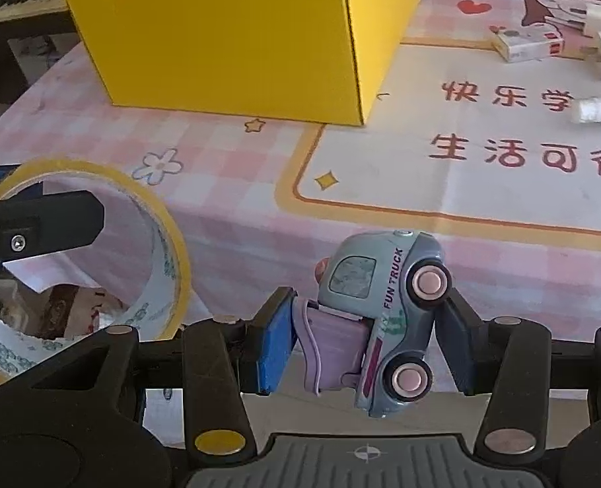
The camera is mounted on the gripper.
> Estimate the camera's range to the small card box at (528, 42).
About 13.1 inches.
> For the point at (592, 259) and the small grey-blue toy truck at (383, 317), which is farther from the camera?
The point at (592, 259).
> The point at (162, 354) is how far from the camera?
About 3.6 inches.
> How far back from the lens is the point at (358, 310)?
About 5.1 inches.
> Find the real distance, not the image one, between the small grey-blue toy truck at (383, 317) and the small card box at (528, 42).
About 12.3 inches.
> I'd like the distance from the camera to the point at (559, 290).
About 9.1 inches.
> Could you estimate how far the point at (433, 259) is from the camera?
About 5.1 inches.
